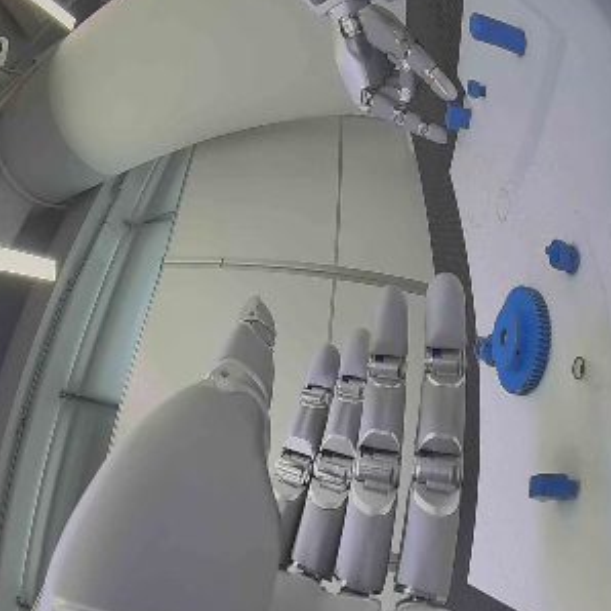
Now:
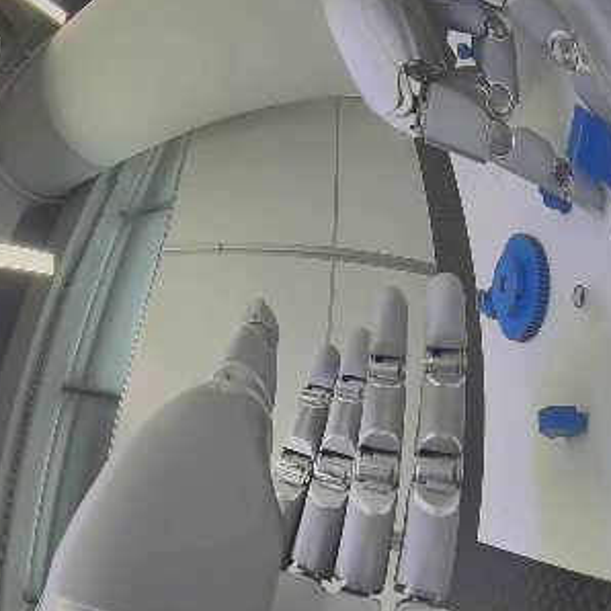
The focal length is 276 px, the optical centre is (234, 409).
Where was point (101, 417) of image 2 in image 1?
[99, 425]
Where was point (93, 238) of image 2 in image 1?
[95, 246]
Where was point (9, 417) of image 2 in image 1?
[6, 420]
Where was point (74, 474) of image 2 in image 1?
[71, 481]
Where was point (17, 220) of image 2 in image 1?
[20, 224]
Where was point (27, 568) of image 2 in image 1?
[21, 573]
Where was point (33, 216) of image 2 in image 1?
[36, 221]
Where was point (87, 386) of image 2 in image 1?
[85, 393]
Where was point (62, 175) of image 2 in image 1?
[66, 181]
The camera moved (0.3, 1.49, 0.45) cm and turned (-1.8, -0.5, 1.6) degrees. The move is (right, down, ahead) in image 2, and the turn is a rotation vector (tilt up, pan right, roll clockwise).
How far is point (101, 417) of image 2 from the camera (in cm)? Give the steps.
Same point in image 1: (99, 425)
Lens distortion: too large to triangulate
Depth ≈ 177.1 cm
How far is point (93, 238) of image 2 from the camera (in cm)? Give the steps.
Same point in image 1: (95, 246)
Lens distortion: too large to triangulate
Depth ≈ 183.7 cm
